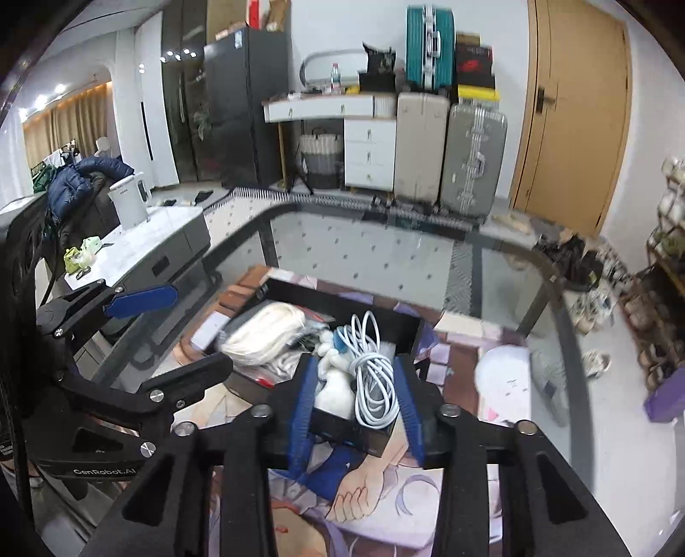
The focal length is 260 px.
In terms of depth, which comes first from the camera: the surface at (x=308, y=300) or the surface at (x=314, y=186)? Tell me briefly.
The surface at (x=308, y=300), it seems.
Compute the depth difference, the surface at (x=197, y=151) minus the surface at (x=320, y=339). Tell me briefly.
by 1.7m
Now determine: the surface at (x=461, y=151) or the surface at (x=233, y=115), which is farther from the camera? Tell me briefly.
Probably the surface at (x=233, y=115).
Tell me if the surface at (x=361, y=379) is beyond 0.49m from the camera. True or false?
false
Estimate the distance that separates the surface at (x=361, y=379) and the surface at (x=461, y=151). Tell me briefly.
approx 1.5m
